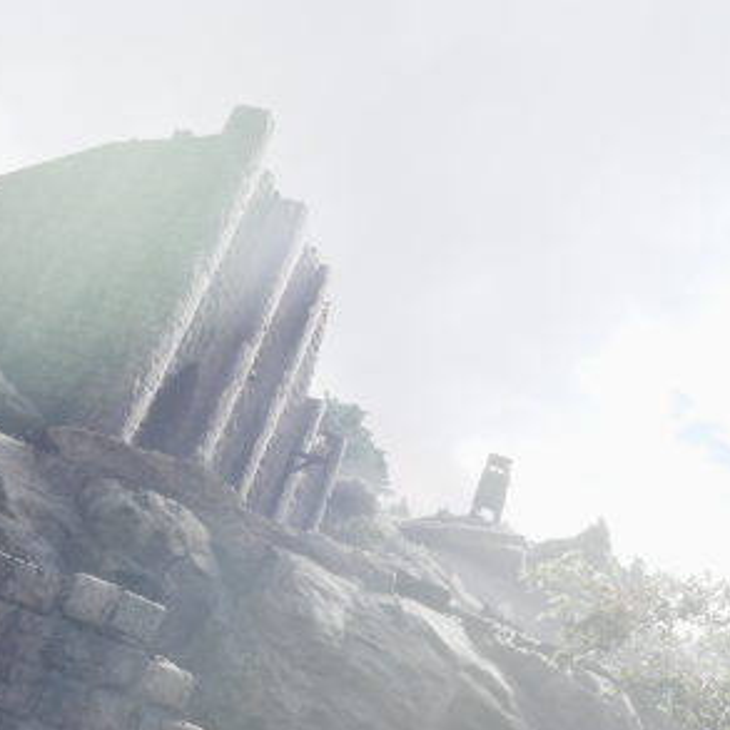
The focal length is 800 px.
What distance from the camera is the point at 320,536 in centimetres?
1981

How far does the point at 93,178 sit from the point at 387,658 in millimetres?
18169

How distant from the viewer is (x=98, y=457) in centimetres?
1813

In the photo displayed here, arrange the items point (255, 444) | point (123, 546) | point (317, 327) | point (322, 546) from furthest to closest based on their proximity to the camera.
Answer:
point (317, 327) > point (255, 444) > point (322, 546) > point (123, 546)

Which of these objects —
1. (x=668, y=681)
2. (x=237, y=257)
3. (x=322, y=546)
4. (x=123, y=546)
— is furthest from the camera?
(x=237, y=257)

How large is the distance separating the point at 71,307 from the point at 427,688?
15.0 meters

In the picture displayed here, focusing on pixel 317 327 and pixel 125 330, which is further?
pixel 317 327

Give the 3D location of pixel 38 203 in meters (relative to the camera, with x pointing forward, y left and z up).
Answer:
(26.34, 10.88, 5.50)

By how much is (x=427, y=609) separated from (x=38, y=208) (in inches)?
700

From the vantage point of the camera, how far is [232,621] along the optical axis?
16.8 metres

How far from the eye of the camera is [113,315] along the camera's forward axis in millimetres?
23807

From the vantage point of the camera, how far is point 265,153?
26.3m

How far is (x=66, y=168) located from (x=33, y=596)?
22146mm

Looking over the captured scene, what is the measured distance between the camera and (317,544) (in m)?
19.6

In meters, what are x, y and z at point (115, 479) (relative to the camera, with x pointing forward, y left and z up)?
(17.78, 5.39, -2.38)

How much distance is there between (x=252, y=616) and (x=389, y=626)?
3041mm

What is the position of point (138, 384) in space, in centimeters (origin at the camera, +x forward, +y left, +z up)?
(2258, 632, -44)

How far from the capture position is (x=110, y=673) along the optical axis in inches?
326

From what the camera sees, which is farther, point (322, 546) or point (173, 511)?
point (322, 546)

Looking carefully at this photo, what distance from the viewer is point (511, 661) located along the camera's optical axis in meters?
19.9

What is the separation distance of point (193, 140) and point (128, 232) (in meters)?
3.94

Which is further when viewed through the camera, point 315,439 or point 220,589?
point 315,439

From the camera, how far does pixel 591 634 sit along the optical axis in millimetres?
8976
